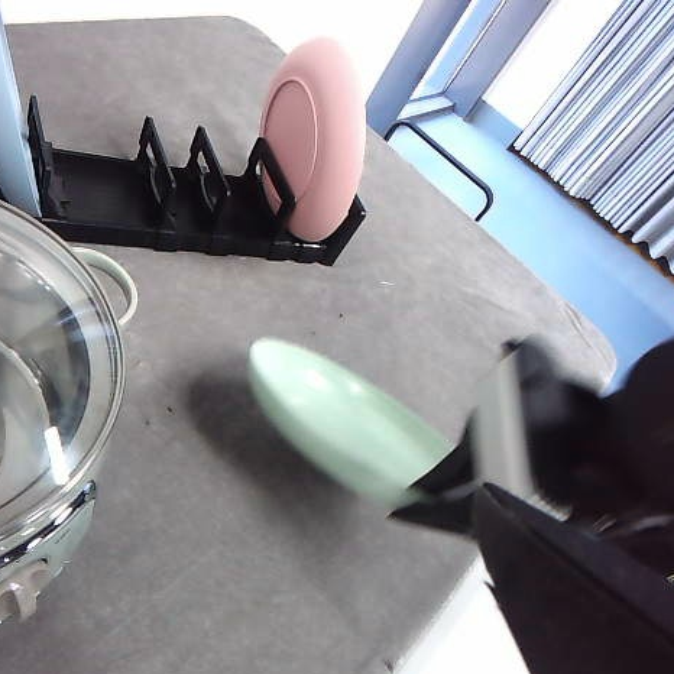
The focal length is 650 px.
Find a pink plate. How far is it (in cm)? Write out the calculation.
Location: (317, 138)
Endpoints: (313, 38), (313, 242)
Size in the image = 242 - 38 = 204 px
Actual size: about 19.7 cm
Distance from the camera = focal length * actual size / size in the image = 650 * 19.7 / 204 = 62.8 cm
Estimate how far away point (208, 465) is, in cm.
52.5
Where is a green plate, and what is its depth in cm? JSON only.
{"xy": [339, 420], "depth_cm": 51.0}
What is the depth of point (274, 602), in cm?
47.3
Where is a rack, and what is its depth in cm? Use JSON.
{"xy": [152, 195], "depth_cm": 68.5}
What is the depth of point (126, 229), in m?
0.638
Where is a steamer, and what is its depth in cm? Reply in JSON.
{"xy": [36, 436], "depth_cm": 44.4}
